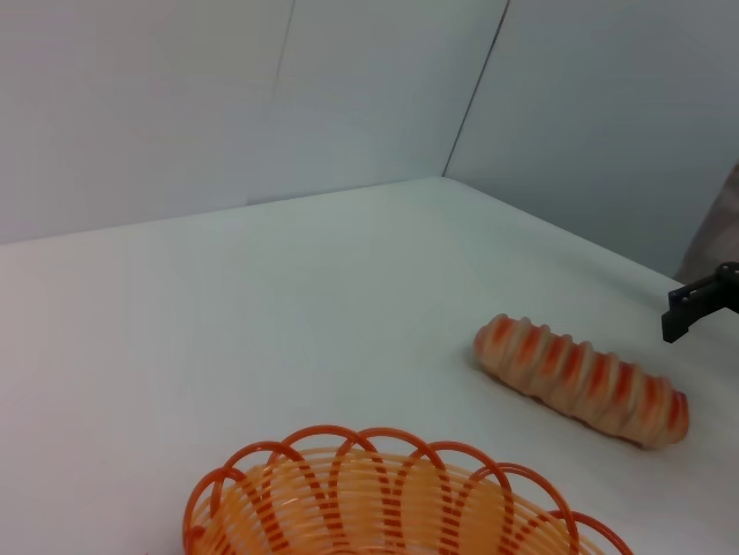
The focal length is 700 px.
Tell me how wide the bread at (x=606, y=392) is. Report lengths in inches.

Around 2in

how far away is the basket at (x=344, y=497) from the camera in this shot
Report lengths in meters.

Around 0.31m

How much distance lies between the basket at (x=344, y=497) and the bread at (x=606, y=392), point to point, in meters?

Around 0.20m

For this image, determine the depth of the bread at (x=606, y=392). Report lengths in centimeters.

Around 43cm

